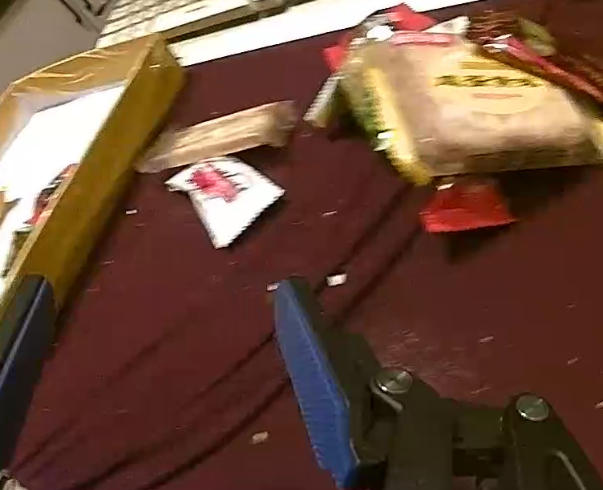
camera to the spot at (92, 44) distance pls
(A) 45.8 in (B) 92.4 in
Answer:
A
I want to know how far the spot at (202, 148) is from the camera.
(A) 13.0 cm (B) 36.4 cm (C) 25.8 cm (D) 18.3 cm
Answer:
C
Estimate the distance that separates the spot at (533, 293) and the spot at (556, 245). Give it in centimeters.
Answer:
2.0 cm
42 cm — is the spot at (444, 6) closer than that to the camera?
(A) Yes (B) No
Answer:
A
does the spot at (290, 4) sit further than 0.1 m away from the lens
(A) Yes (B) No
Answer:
A
